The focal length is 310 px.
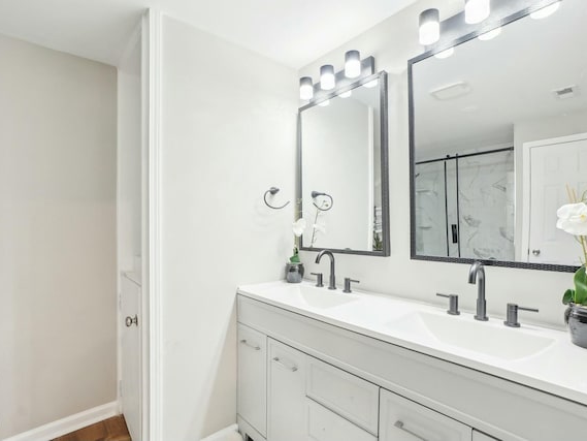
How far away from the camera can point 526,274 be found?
122 cm

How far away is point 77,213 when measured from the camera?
6.65 feet

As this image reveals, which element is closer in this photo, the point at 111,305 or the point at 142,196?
the point at 142,196

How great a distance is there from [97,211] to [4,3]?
1.15 metres

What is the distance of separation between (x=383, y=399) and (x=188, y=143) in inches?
59.0

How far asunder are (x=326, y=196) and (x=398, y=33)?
38.3 inches

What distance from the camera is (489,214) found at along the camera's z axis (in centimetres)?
133

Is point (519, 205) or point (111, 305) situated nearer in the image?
point (519, 205)

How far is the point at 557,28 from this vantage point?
1.16 metres

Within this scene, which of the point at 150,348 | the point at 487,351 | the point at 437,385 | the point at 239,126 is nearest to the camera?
the point at 437,385

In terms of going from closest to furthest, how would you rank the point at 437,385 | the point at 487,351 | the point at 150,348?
the point at 437,385 → the point at 487,351 → the point at 150,348

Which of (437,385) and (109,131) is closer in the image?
(437,385)

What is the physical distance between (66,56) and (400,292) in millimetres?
2465

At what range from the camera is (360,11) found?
164 cm

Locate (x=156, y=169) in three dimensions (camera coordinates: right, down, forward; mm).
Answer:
(-699, -257, 1598)

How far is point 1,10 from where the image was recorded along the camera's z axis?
1579 millimetres

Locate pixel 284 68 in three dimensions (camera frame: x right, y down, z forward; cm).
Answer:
(-7, -104, 217)

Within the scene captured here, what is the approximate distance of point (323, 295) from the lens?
71.0 inches

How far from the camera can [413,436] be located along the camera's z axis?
3.32 ft

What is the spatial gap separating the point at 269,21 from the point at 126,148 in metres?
1.28

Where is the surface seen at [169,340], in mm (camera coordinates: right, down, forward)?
(-642, 620, 1627)

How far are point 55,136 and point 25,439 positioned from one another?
5.89 feet

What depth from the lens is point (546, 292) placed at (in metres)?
1.18
